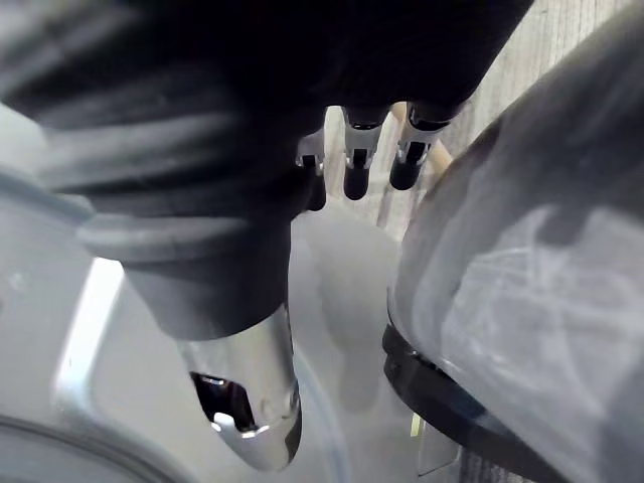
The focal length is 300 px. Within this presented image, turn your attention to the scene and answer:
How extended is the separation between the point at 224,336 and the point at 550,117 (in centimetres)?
8.7

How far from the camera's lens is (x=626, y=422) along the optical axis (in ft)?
0.206

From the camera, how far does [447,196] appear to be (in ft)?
0.331

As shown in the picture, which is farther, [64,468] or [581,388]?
[64,468]

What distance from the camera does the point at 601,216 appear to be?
0.208 ft

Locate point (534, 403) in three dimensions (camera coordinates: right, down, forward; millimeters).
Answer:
(58, 40, 80)

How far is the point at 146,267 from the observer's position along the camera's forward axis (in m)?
0.054

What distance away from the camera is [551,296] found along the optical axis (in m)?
0.073

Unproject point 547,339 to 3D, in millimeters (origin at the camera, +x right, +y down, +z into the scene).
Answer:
(57, 21, 74)

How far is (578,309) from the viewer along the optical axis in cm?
6.8

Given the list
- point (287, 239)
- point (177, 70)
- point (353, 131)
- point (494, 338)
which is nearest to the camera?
point (177, 70)

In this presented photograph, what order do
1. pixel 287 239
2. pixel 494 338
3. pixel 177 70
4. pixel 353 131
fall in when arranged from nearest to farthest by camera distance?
1. pixel 177 70
2. pixel 287 239
3. pixel 494 338
4. pixel 353 131

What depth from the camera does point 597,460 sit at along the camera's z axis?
7.0 centimetres

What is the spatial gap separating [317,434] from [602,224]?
0.177m

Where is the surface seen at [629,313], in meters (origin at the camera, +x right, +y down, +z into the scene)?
(0.064, 0.012, 0.061)

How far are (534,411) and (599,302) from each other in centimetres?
3.5

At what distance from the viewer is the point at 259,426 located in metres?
0.070

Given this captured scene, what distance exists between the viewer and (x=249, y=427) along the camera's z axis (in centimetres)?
6.9

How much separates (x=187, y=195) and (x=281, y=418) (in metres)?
0.055

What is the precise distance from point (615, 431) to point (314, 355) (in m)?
0.136

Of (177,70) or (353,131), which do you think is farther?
(353,131)

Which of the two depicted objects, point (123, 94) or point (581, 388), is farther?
point (581, 388)
